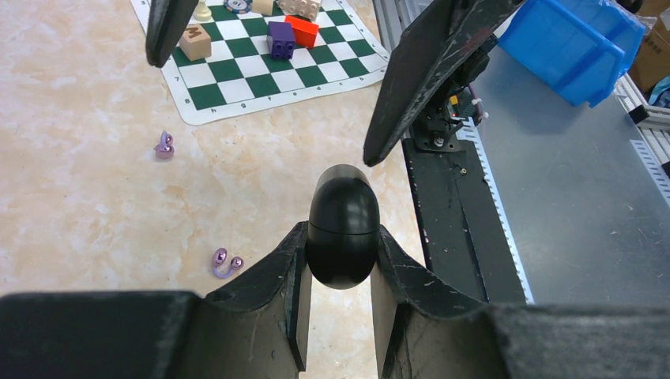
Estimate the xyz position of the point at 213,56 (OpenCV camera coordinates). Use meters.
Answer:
(-0.170, -0.179, 0.456)

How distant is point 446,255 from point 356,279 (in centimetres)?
32.2

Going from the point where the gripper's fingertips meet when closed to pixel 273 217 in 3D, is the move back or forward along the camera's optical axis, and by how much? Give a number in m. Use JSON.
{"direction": "forward", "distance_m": 0.222}

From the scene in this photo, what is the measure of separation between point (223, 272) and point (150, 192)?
0.114 meters

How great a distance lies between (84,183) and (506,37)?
2.315 feet

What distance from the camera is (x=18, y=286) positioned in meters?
0.281

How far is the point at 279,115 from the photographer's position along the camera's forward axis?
0.441m

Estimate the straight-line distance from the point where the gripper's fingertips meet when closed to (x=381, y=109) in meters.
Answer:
0.056

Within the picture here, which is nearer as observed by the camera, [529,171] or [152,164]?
[152,164]

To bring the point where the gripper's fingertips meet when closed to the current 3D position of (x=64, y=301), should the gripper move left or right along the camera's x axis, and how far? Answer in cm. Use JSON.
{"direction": "left", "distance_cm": 2.8}

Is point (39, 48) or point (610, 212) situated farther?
point (610, 212)

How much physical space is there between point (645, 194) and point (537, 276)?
0.312 m

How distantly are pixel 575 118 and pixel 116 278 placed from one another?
733 millimetres

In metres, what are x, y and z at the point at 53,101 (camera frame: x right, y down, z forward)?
(-0.312, -0.096, 0.366)

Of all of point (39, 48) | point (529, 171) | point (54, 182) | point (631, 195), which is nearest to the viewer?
point (54, 182)

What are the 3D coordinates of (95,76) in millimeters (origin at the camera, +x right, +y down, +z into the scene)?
(-286, -132, 395)

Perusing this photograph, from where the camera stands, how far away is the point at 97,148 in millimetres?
355

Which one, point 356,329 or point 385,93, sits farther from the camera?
point 356,329

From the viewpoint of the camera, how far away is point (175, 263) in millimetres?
322

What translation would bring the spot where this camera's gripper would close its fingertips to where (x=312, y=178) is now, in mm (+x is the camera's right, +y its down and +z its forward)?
(-34, -32, 260)

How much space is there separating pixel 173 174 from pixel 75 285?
0.433ft

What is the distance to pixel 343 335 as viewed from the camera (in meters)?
0.332

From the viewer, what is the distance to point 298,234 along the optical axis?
133 millimetres

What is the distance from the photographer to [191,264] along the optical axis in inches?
12.81

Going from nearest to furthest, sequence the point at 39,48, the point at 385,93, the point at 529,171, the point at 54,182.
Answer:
the point at 385,93 → the point at 54,182 → the point at 39,48 → the point at 529,171

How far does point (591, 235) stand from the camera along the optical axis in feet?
1.591

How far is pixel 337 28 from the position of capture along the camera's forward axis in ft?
1.835
